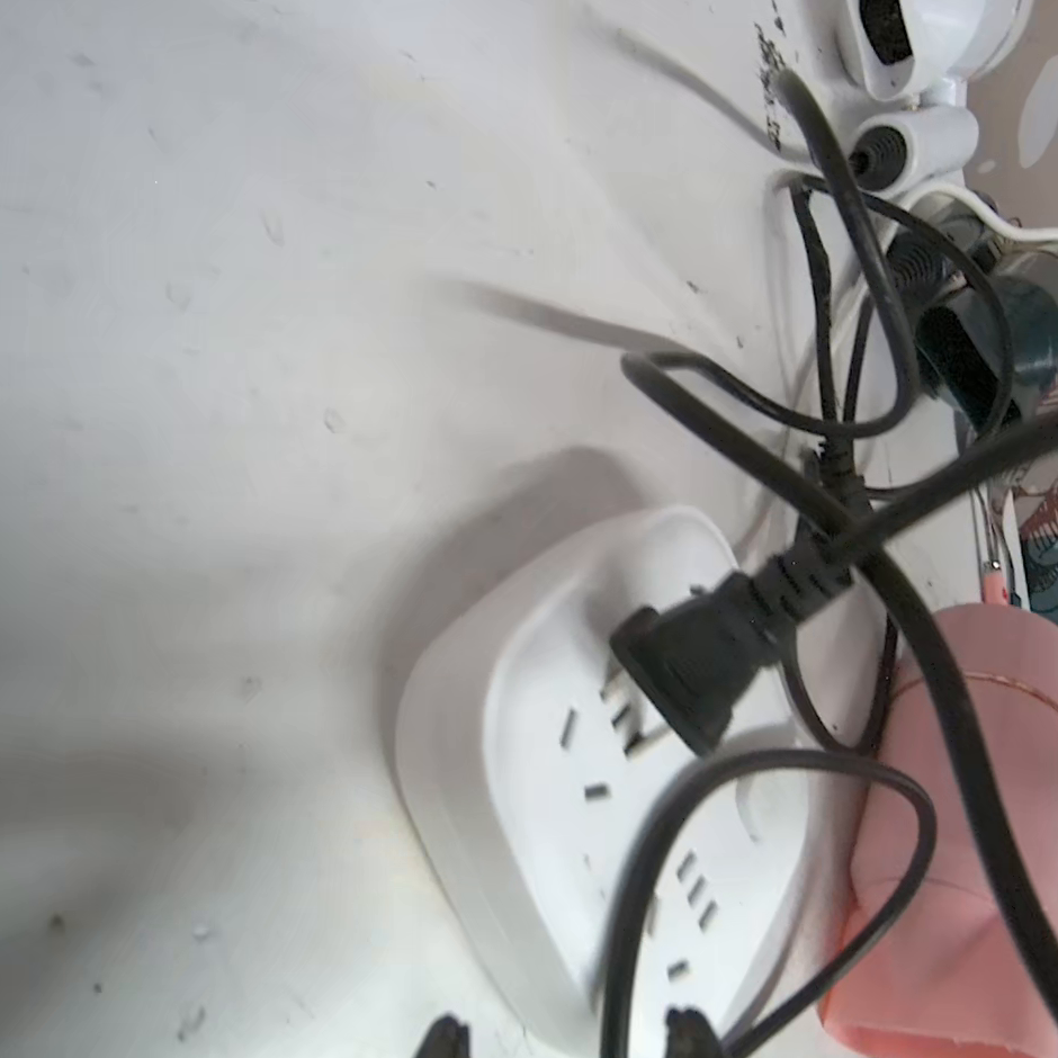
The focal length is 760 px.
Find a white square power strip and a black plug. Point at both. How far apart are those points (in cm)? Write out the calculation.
White square power strip: pixel (536, 751), depth ≈ 13.3 cm
Black plug: pixel (693, 652), depth ≈ 13.3 cm
Difference across the image ≈ 3.2 cm
Depth difference = 13.3 − 13.3 = 0.0 cm
Straight-line distance = √(difference across the image² + depth difference²) = √(3.2² + 0.0²) = 3.2 cm
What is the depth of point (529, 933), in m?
0.136
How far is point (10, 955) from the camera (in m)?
0.102
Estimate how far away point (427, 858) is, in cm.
15.0
